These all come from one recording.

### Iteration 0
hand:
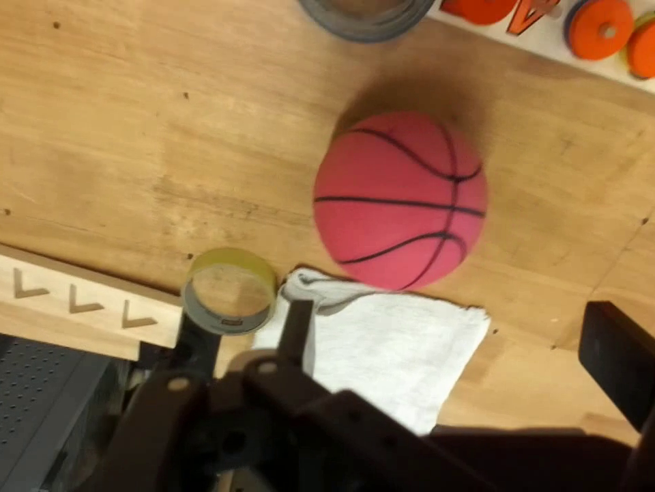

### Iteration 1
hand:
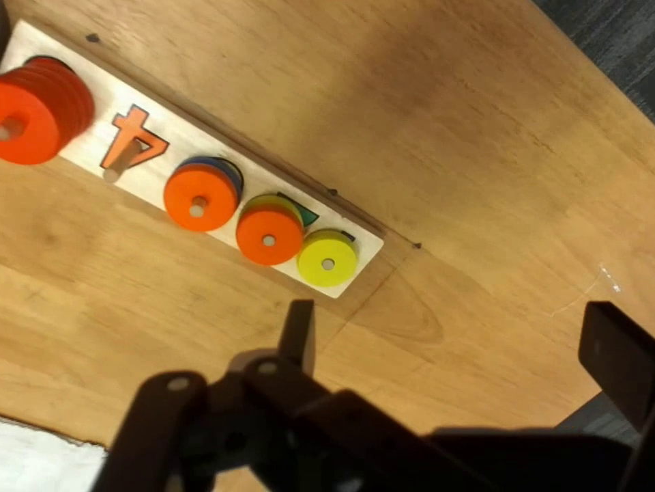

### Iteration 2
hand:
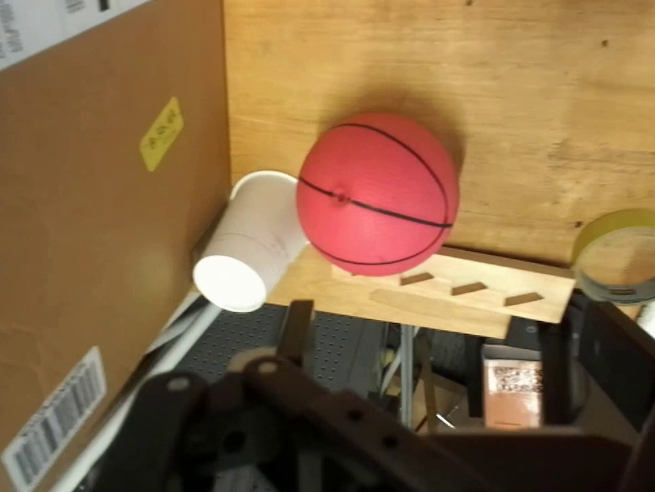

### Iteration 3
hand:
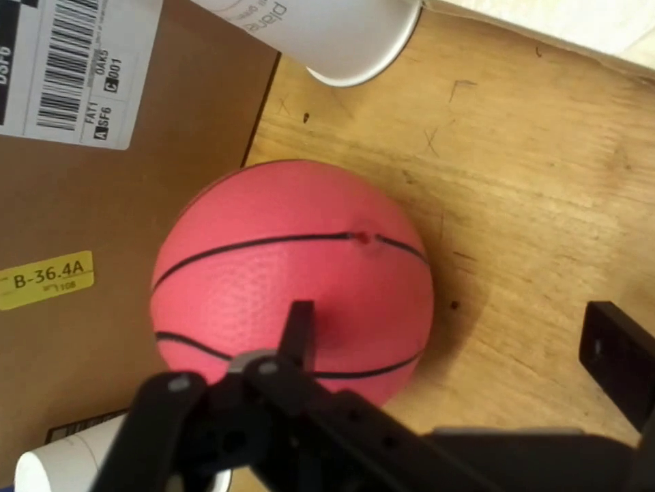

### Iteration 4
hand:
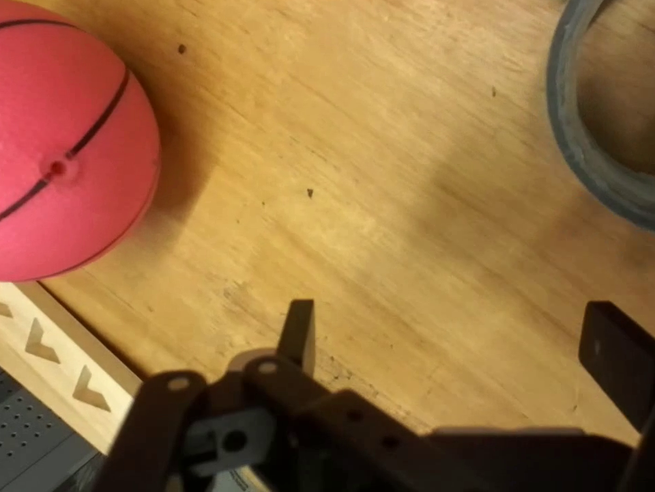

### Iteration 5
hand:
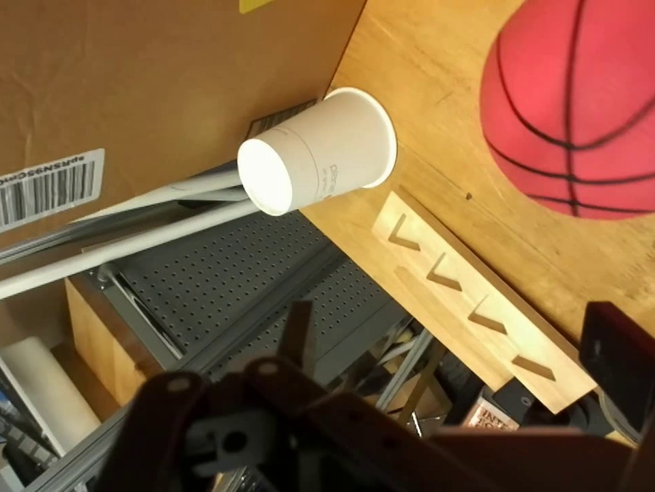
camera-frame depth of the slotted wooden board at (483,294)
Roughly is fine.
about 39 cm

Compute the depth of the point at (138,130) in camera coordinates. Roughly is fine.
about 31 cm

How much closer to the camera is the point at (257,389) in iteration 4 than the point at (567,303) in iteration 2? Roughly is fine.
33 cm

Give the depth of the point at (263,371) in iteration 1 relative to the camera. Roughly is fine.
about 11 cm

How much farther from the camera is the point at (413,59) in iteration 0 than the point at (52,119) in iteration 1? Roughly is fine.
13 cm

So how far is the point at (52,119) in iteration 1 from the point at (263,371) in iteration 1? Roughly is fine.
about 17 cm

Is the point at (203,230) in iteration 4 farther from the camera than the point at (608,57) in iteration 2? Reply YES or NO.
NO

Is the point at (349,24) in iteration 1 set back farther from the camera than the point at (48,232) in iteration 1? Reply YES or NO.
NO

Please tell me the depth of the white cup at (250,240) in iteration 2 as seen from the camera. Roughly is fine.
about 40 cm

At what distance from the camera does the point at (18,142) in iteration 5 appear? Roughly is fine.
about 26 cm

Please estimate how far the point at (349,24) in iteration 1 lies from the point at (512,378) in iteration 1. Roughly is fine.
about 30 cm

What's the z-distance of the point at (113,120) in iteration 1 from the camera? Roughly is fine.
about 26 cm

